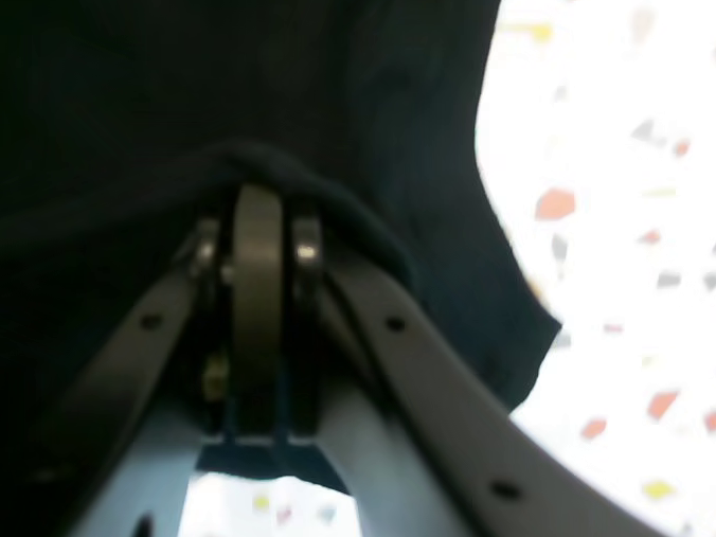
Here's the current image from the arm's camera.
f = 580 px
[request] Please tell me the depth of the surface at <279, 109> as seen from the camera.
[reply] 0.160 m
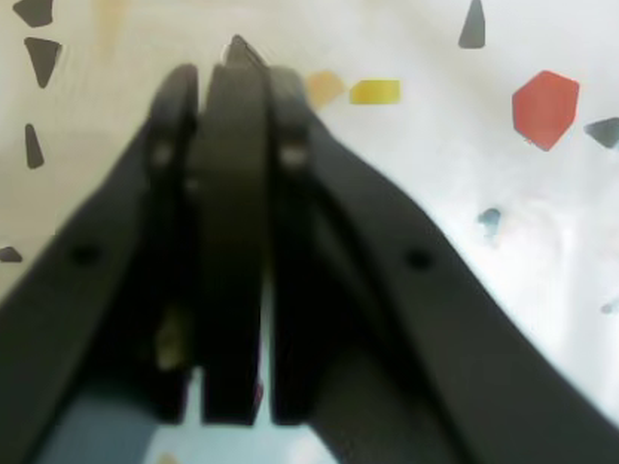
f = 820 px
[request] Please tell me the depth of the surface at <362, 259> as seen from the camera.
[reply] 0.086 m
